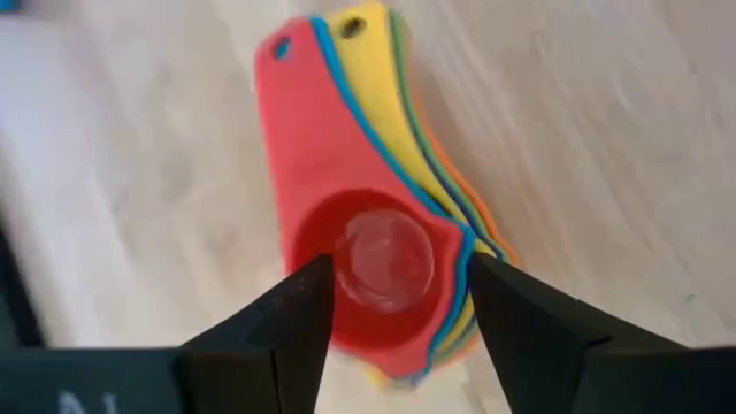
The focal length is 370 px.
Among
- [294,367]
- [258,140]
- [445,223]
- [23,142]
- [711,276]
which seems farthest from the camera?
[23,142]

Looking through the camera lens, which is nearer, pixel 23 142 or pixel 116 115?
pixel 116 115

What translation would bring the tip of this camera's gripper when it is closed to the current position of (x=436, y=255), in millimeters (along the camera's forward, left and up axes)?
(11, -11, 5)

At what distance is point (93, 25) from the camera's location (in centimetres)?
26.0

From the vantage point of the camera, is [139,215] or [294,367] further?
[139,215]

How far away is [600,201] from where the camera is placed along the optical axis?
16.3 cm

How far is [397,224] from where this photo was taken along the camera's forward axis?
12.7 cm

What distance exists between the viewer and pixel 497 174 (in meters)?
0.177

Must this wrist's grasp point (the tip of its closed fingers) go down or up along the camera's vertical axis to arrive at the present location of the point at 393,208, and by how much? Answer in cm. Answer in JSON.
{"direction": "up", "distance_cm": 2.0}

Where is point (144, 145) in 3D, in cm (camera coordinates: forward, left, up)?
(25.0, 15.3, 4.4)

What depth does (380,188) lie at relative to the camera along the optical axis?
122 mm

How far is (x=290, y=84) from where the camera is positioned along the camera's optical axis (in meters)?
0.135

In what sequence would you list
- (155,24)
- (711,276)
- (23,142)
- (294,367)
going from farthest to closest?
(23,142) > (155,24) > (711,276) > (294,367)

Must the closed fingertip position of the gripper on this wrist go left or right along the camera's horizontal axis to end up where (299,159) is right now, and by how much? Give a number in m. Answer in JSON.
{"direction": "left", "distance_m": 0.035}

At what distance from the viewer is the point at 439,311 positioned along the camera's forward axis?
120 mm

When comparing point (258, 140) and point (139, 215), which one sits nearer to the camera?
point (258, 140)

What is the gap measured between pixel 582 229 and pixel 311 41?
0.139 metres

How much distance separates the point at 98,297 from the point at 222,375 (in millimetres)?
297

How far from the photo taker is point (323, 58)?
5.15 inches

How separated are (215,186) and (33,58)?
0.196 meters

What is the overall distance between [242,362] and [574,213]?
16.2 cm

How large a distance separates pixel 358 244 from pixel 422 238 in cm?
2.4

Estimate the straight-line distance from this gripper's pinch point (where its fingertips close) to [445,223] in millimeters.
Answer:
22

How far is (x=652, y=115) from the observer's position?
0.510 feet

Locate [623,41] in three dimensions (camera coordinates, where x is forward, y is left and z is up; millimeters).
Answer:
(157, -108, 72)

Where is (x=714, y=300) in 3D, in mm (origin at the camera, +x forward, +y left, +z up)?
(151, -141, -37)

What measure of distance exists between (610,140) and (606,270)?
0.187 ft
